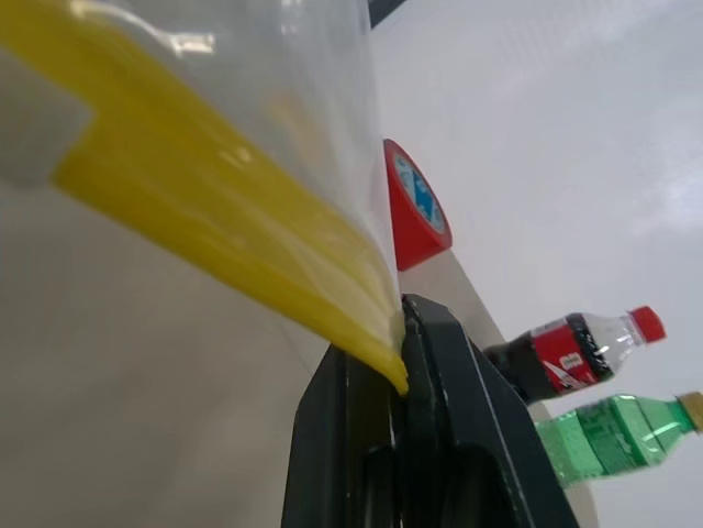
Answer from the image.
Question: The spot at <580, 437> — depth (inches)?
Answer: About 15.5 inches

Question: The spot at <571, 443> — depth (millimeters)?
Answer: About 398 millimeters

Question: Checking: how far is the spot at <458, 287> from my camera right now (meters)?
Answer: About 0.560 meters

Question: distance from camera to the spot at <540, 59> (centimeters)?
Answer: About 64.0 centimeters

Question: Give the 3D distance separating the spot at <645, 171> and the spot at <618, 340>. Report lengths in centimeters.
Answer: About 34.1 centimeters

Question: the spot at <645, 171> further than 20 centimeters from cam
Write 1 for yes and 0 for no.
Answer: 1

